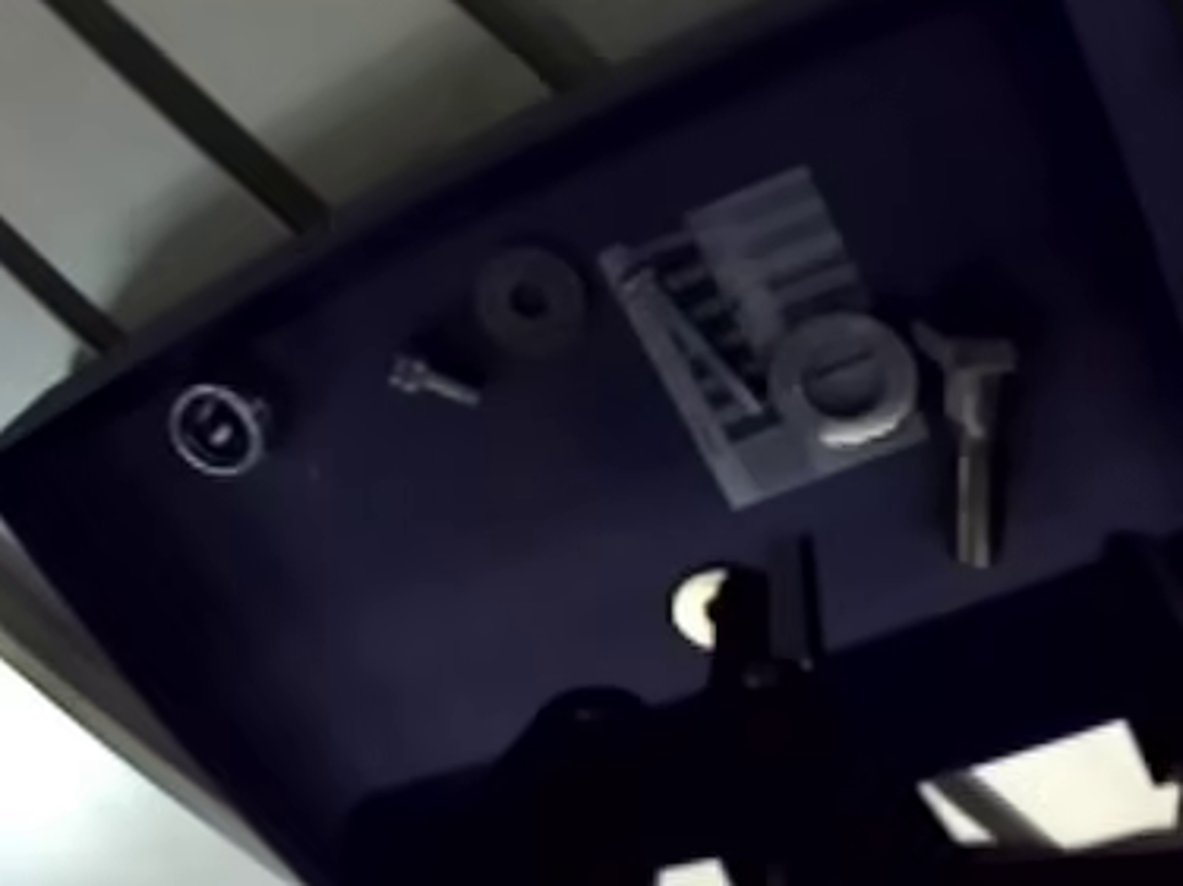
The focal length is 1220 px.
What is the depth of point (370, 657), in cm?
22.7
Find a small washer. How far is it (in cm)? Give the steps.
Pixel: (840, 361)
Opposite edges: (771, 381), (916, 381)
Apparent size = 916 - 771 = 145 px
Physical size ≈ 2.3 cm
Depth = focal length * physical size / apparent size = 1220 * 2.3 / 145 = 19.4 cm
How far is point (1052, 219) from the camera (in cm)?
17.7
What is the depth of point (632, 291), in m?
0.183
